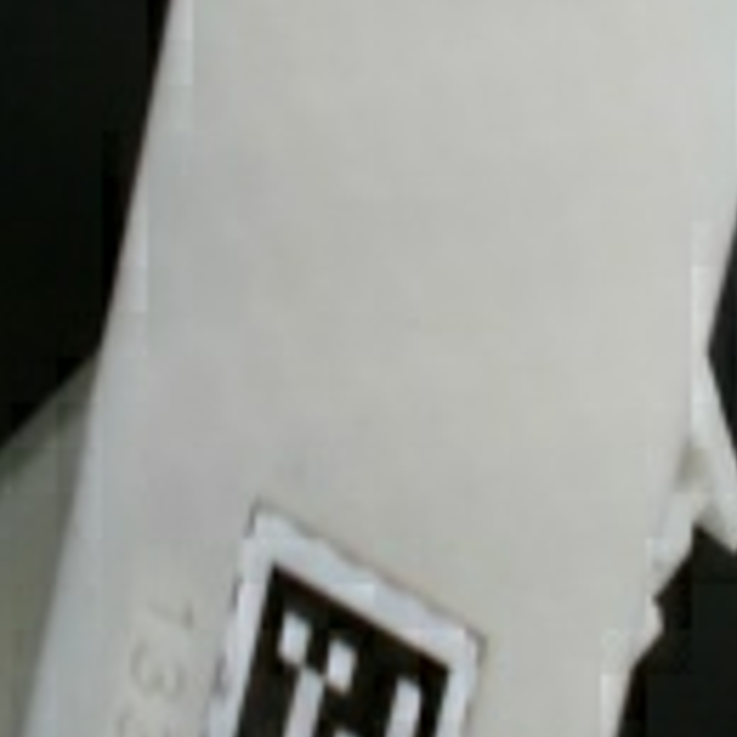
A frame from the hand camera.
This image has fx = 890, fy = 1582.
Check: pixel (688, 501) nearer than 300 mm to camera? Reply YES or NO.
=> YES
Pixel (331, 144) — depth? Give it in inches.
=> 3 in
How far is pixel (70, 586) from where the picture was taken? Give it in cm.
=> 9 cm
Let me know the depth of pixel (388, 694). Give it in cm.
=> 9 cm
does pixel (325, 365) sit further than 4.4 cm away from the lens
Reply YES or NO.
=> YES
